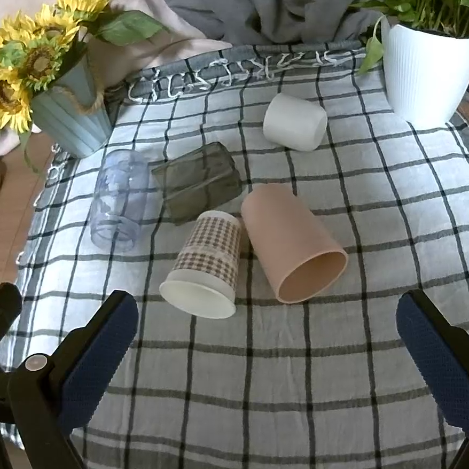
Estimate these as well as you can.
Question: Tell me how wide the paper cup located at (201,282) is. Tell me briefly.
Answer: It measures about 5.8 cm.

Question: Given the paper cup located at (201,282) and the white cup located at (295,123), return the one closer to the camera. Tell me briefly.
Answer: The paper cup is closer.

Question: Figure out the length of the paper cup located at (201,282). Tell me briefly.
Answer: Around 10.7 cm, longest side.

